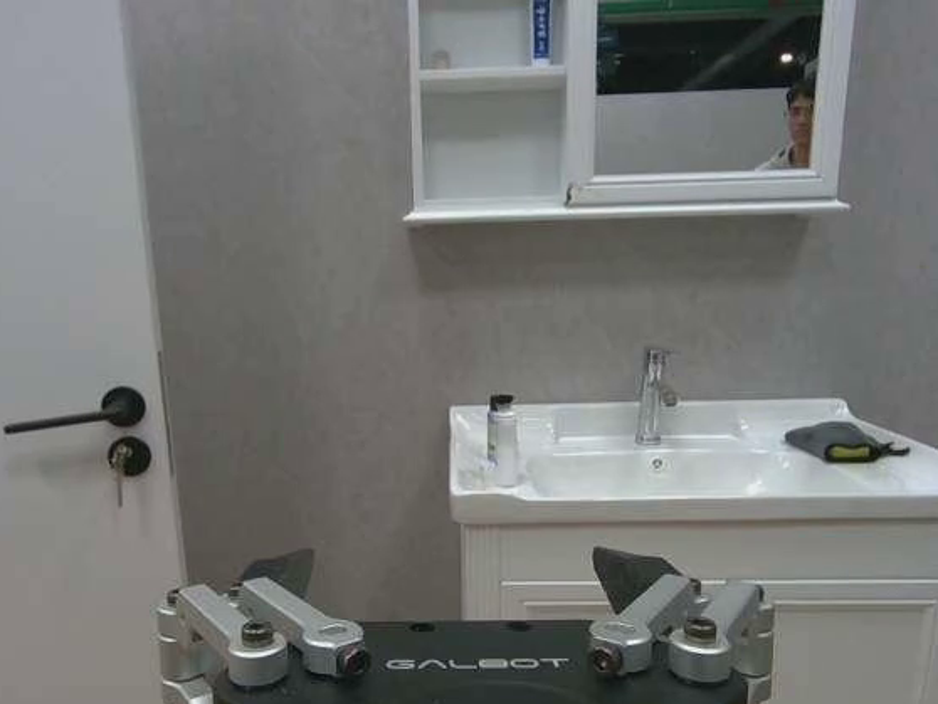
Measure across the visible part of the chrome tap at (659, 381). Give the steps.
Real size ≈ 18.7 cm
Edge pixels: (655, 443), (662, 348)
Size in the image = √((662 − 655)² + (443 − 348)²) = 95 px
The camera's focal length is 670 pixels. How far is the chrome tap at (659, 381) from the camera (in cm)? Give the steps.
Distance from the camera = focal length × real size / size in the image = 670 × 18.7 / 95 = 131.9 cm
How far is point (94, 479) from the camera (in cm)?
88.4
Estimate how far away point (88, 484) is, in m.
0.885
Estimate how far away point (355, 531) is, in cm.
140.6
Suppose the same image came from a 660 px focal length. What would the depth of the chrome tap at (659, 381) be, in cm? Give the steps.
Distance from the camera = focal length × real size / size in the image = 660 × 18.7 / 95 = 129.9 cm
